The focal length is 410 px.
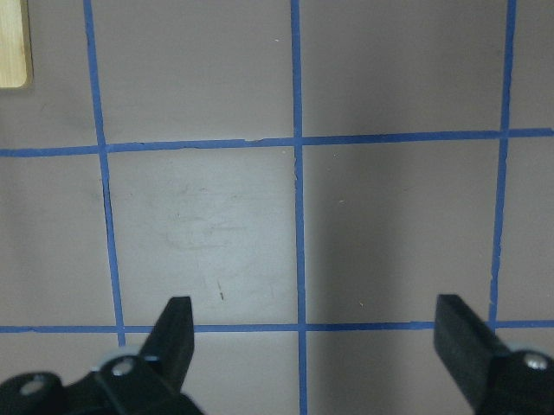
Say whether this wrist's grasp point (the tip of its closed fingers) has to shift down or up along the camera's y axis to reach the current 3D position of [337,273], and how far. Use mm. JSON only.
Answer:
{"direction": "down", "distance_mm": 46}

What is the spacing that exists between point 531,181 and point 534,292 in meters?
0.139

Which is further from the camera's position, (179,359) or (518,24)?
(518,24)

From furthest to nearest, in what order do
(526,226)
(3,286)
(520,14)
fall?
(3,286), (526,226), (520,14)

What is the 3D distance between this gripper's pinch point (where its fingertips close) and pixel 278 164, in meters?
0.337

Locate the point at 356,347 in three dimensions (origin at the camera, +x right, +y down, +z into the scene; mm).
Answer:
(93, 182, 521)

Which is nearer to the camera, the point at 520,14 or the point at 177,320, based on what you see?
the point at 177,320

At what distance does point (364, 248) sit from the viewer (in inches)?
19.59

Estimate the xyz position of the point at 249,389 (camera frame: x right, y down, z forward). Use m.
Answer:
(-0.046, 0.245, 0.538)

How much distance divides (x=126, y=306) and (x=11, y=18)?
369 millimetres

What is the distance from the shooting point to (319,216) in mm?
493

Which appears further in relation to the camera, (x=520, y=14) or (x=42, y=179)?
(x=42, y=179)

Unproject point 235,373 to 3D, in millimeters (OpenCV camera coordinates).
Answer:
(-65, 223, 535)

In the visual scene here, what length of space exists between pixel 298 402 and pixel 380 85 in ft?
1.370

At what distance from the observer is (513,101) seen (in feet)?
1.510

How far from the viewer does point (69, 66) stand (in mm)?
475

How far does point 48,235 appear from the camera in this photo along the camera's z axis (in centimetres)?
51.2

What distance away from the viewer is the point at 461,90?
460 millimetres

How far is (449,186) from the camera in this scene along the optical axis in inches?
18.90

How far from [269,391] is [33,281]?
1.118ft

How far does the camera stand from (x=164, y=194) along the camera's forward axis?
0.497 metres

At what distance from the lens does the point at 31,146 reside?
49.3 cm

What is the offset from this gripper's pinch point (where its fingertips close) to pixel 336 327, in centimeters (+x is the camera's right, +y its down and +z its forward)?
(5.5, 11.7, 35.8)

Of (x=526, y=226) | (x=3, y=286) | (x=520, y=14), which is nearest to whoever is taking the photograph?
(x=520, y=14)

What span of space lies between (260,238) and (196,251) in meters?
0.082

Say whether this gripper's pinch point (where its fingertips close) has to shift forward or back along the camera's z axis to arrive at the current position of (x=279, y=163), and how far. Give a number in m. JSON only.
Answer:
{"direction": "forward", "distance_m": 0.325}
